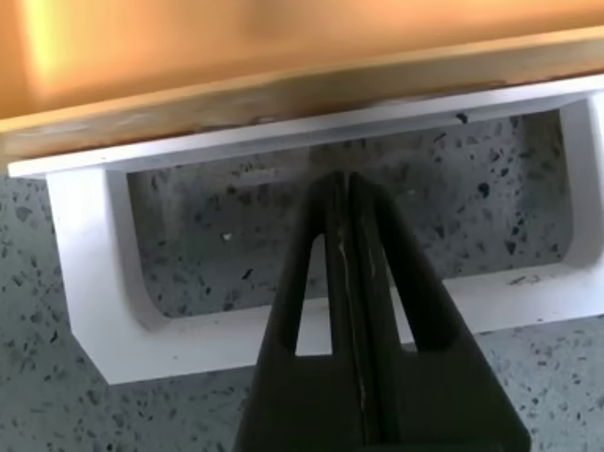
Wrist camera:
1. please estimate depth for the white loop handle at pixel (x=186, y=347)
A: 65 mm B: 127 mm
B
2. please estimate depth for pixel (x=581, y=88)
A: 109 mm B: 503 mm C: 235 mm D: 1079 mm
A
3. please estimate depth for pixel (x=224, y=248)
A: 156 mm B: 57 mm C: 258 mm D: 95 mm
A
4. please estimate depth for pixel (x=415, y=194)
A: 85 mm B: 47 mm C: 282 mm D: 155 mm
D
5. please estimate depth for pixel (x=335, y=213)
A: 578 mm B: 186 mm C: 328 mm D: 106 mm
D
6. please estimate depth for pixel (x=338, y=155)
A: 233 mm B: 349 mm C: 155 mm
C
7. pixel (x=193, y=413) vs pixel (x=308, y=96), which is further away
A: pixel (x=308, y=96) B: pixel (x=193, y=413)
B
